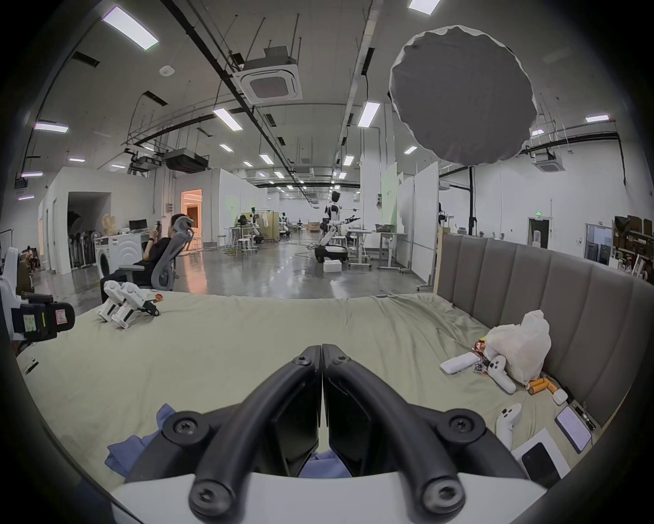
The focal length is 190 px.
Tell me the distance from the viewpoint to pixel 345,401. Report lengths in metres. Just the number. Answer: 0.07
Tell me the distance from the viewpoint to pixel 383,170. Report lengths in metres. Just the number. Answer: 5.48
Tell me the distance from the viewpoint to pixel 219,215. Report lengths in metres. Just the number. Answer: 5.91
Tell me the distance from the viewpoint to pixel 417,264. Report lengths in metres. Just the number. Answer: 3.06
